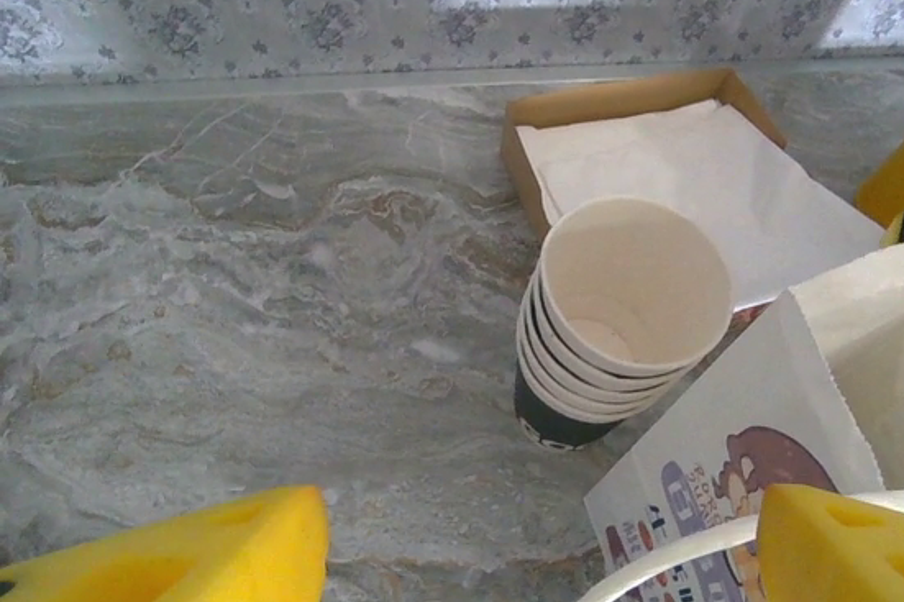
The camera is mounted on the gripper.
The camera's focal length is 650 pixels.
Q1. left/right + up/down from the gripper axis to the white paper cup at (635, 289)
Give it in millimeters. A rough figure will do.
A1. 49 mm to the right, then 76 mm down

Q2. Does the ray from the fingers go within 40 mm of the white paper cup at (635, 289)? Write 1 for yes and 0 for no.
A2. 0

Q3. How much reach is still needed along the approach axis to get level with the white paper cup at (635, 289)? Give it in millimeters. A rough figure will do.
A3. 231 mm

